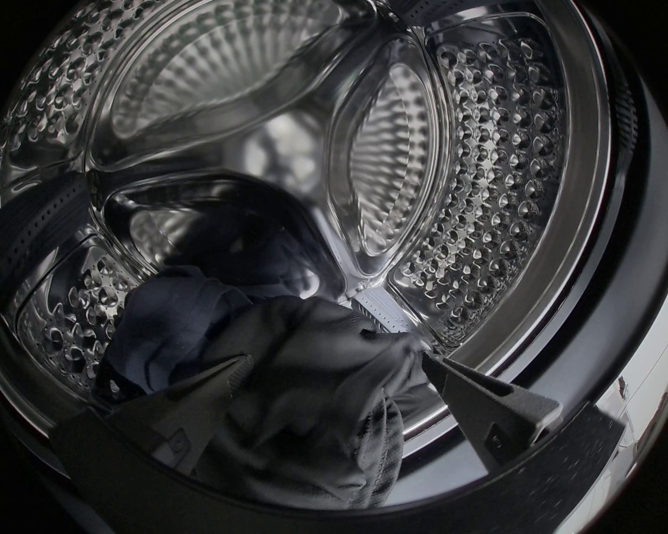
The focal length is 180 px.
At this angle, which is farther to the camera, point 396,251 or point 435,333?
point 396,251

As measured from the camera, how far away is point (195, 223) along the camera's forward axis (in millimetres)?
194

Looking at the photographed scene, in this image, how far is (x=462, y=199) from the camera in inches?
9.25

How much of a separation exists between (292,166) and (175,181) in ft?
0.418

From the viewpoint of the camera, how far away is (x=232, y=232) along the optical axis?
0.249 metres

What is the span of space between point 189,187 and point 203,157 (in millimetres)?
37

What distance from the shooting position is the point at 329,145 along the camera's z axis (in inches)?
6.43

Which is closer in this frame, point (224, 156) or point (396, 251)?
point (224, 156)

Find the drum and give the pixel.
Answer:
(487, 138)

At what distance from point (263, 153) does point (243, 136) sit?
0.026 m

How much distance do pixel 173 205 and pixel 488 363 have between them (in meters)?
0.339

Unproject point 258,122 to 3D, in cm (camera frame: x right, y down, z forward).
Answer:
(-6.8, -13.3, 13.1)

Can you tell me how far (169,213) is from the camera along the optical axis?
0.166m

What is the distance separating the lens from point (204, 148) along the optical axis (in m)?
0.130

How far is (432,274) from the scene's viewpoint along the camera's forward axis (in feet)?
0.886

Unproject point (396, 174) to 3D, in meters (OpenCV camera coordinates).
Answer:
(0.097, -0.143, 0.250)

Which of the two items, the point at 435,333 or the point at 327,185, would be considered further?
the point at 435,333

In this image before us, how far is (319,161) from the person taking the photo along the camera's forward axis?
0.170 m
